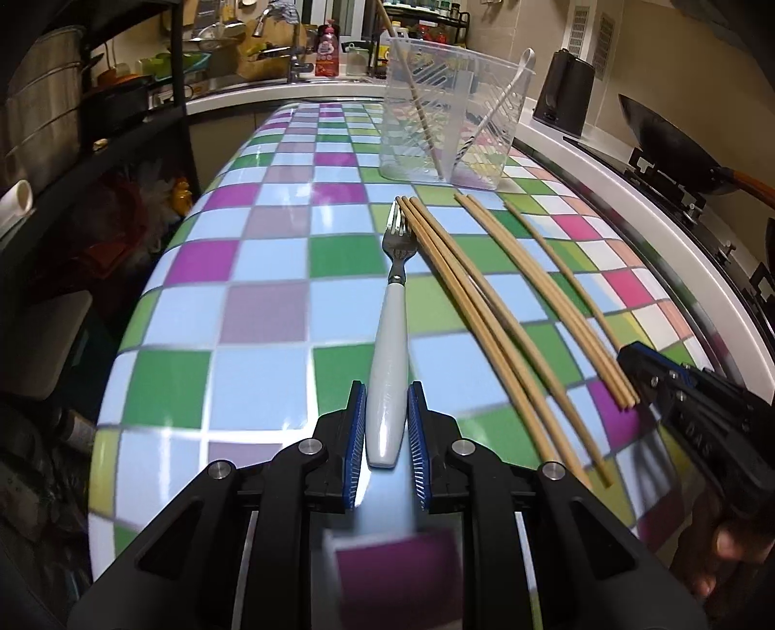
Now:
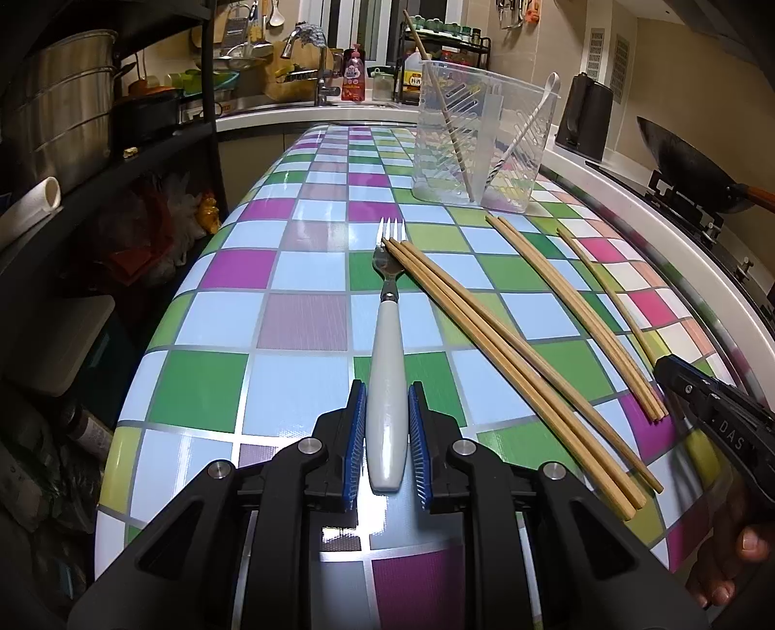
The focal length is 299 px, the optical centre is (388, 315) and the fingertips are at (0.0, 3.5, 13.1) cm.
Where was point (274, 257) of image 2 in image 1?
[237, 246]
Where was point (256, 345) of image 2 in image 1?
[219, 341]
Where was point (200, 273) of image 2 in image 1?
[165, 268]
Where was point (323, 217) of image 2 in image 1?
[288, 201]
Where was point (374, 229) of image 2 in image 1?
[338, 212]
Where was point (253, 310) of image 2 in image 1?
[213, 306]
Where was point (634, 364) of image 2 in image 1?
[604, 348]
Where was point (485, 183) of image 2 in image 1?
[455, 159]
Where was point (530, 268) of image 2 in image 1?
[499, 248]
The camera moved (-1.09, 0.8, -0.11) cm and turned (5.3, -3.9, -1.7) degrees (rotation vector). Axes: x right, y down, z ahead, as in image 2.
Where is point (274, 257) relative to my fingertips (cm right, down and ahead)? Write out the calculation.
Match in image 1: (237, 246)
Lens distortion: too large to triangulate
Depth ≈ 19.9 cm
Right of the camera ≈ -8.1 cm
Down from the camera ≈ -4.1 cm
From the fingertips = (right, down, depth) - fingertips = (-8.1, -4.1, 19.9) - (0.0, 3.5, 13.1) = (-8.1, -7.6, 6.8) cm
Between the fingers? no
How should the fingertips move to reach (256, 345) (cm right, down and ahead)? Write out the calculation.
Match in image 1: (219, 341)
Lens distortion: large, but it mostly cancels out here
Without the rotation = (219, 341) rotated by (-5.3, 3.9, 1.7) degrees = (242, 363)
Parallax in y = 363 - 345 = 18 px
Pixels from centre = 363 - 315 = 48 px
Depth = (focal length × move down - pixels from centre × move ahead) / parallax = (299 × 0.8 - 48 × (-0.11)) / 18 = (239.2 - (-5.28)) / 18 = 244.48 / 18 = 13.6 cm
Right of the camera ≈ -6.4 cm
Down from the camera ≈ 1.5 cm
From the fingertips = (right, down, depth) - fingertips = (-6.4, 1.5, 13.6) - (0.0, 3.5, 13.1) = (-6.4, -2.0, 0.5) cm
Between the fingers? no
